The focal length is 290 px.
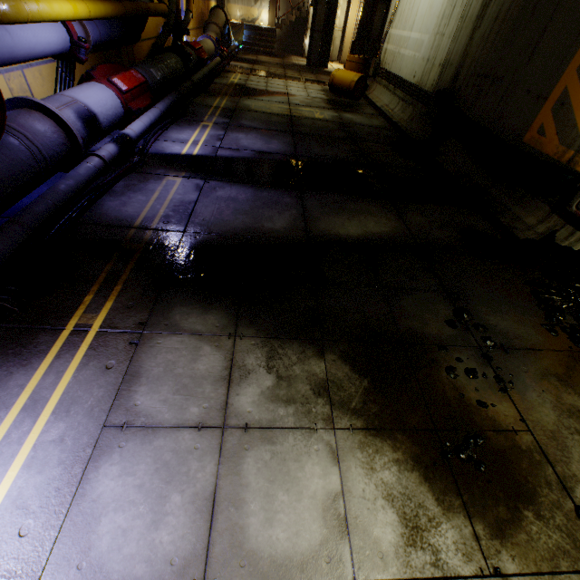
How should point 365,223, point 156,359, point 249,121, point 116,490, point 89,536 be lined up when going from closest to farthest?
point 89,536, point 116,490, point 156,359, point 365,223, point 249,121

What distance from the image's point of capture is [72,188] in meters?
3.41

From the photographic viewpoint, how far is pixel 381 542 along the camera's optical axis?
1.59 m

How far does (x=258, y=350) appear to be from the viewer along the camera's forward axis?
2.39 meters

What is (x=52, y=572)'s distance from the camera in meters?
1.37

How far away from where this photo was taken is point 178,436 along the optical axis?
1.86m

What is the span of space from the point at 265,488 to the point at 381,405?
1.00 metres

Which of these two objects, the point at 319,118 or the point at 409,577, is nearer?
the point at 409,577

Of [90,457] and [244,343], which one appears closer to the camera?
[90,457]

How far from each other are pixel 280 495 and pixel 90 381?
1.50 metres

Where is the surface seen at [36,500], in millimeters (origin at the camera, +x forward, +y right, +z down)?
(1548, -1352, 1125)

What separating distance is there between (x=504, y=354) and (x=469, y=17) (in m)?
7.80

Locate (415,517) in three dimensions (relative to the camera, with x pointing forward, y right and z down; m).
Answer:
(1.70, 0.73, 1.33)

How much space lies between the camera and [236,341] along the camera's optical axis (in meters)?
2.43

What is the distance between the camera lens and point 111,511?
5.09 ft

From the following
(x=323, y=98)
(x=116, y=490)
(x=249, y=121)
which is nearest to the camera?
(x=116, y=490)

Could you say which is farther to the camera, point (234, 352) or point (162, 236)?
point (162, 236)

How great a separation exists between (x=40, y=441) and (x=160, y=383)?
708 mm

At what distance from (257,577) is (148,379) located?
134 cm

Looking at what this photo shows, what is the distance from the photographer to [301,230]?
3803mm

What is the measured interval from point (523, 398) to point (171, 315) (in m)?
3.02

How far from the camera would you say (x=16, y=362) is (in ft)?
6.81

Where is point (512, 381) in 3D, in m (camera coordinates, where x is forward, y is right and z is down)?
(2.48, 1.90, 0.78)
